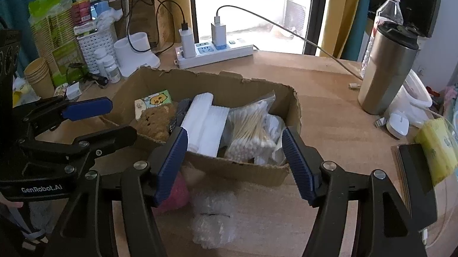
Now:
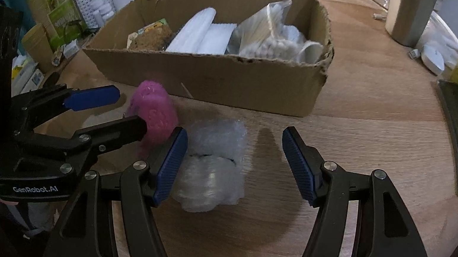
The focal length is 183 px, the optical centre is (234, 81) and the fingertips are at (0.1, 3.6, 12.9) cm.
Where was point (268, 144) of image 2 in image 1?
[250, 205]
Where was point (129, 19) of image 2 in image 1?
[135, 87]
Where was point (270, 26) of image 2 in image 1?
[256, 121]
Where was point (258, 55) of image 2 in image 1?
[246, 148]
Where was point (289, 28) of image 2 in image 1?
[271, 117]
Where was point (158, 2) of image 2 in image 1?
[161, 75]
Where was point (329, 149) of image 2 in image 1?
[293, 208]
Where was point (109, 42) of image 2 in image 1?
[119, 108]
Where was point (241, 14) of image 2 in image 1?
[234, 100]
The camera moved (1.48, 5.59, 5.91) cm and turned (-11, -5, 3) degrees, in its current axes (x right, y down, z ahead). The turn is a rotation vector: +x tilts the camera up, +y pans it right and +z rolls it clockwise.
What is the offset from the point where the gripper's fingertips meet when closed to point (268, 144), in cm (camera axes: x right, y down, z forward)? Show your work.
Match in image 1: (250, 205)
Lens distortion: too large to triangulate
Depth ≈ 14.0 cm
Right of the camera ≈ 2.8 cm
Down from the camera ≈ 5.1 cm
From the fingertips = (right, down, depth) - fingertips = (2.8, 5.1, 14.0) - (0.1, 3.6, 12.9) = (2.7, 1.5, 1.1) cm
Between the fingers? maybe
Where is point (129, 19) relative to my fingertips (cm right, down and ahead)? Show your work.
Match in image 1: (135, 87)
Lens distortion: too large to triangulate
Depth ≈ 23.8 cm
Right of the camera ≈ -16.2 cm
Down from the camera ≈ -9.5 cm
From the fingertips = (right, down, depth) - fingertips = (-16.2, -9.5, 23.8) - (0.1, 3.6, 12.9) = (-16.3, -13.1, 10.9) cm
Between the fingers? no
